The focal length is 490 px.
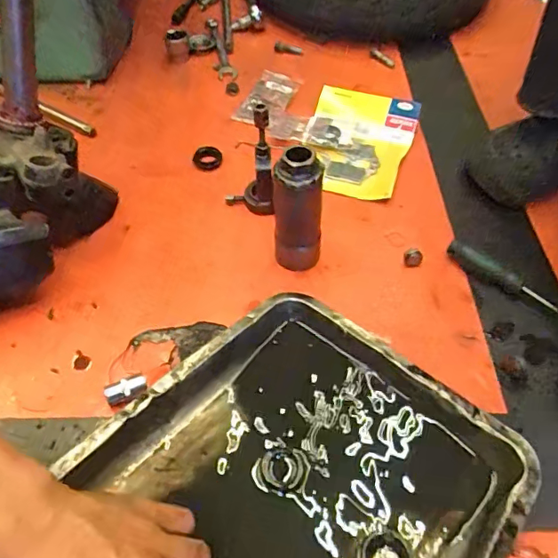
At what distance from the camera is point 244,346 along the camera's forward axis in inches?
19.57

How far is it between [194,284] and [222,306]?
47 mm

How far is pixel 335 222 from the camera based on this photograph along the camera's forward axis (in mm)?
640

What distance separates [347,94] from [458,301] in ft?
1.32

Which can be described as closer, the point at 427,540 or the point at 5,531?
the point at 5,531

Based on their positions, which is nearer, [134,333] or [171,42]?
[134,333]

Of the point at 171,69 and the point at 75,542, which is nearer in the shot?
the point at 75,542

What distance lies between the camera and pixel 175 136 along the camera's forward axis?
794 mm

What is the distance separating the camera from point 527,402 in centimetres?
48.9

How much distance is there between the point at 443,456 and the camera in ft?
1.44

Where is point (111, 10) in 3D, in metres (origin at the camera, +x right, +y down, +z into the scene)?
(-0.271, -0.436, 0.800)

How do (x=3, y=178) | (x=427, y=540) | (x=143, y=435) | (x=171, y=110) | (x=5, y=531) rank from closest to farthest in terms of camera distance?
(x=5, y=531), (x=427, y=540), (x=143, y=435), (x=3, y=178), (x=171, y=110)

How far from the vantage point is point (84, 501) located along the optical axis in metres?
0.31

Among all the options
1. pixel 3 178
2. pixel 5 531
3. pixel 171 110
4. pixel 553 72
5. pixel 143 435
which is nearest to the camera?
pixel 5 531

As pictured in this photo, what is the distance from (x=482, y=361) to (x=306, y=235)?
0.752ft

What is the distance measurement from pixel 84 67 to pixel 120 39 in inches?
3.18

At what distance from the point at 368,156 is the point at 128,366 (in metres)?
0.44

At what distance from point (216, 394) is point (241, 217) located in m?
0.25

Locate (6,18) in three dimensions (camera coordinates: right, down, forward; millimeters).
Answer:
(-275, -263, 498)

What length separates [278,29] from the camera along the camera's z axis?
0.93 m

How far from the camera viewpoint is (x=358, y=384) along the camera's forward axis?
0.48 metres

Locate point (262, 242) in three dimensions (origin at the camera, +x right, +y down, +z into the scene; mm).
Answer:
(-19, -44, 584)

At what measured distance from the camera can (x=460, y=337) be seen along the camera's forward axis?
1.736 ft
